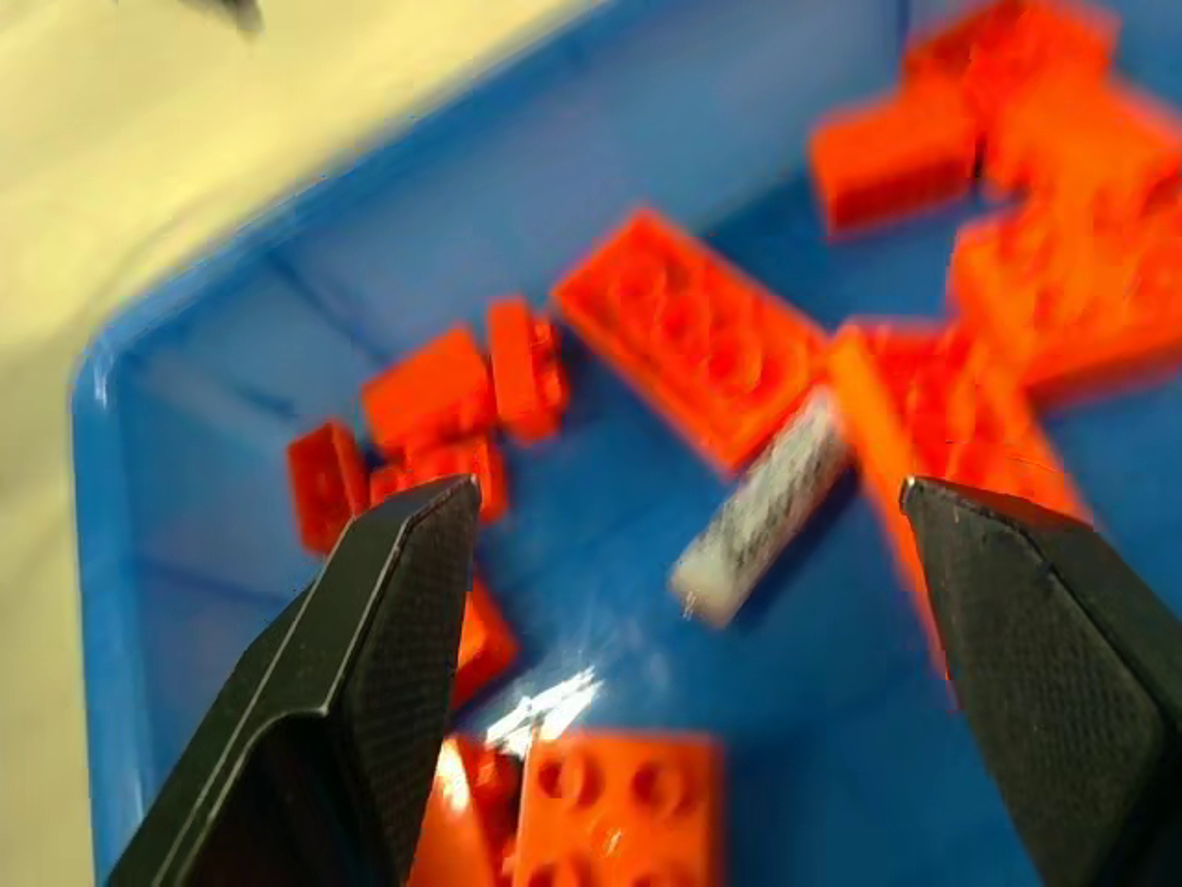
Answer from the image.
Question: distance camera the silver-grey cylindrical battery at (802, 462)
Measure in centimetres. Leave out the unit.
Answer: 14.2

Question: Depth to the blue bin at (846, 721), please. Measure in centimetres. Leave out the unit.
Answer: 13.1

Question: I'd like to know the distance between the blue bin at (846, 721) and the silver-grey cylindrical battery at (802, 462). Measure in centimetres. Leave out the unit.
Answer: 4.8

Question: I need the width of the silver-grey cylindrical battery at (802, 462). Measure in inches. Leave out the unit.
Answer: 0.6

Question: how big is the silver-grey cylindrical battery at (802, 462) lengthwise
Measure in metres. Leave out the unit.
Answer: 0.048

